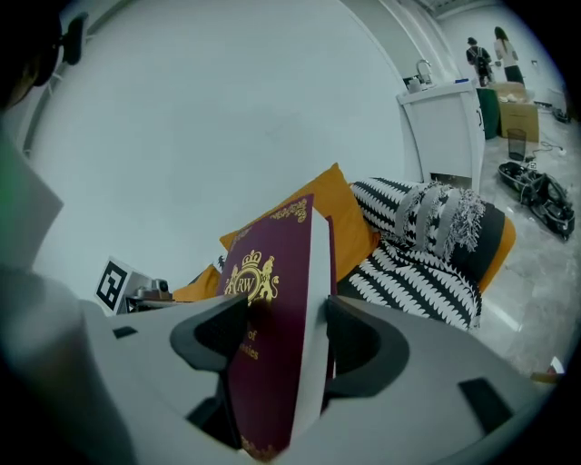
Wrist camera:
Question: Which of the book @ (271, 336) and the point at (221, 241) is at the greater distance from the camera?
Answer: Farther: the point at (221, 241)

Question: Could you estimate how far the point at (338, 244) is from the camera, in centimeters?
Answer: It's about 46.7 centimeters away.

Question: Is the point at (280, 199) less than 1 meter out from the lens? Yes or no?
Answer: Yes

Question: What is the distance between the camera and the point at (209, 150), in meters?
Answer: The camera is 0.481 meters from the point at (209, 150).

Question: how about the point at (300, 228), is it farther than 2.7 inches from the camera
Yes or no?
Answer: Yes

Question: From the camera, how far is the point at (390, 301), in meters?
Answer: The point at (390, 301) sits about 0.312 meters away.

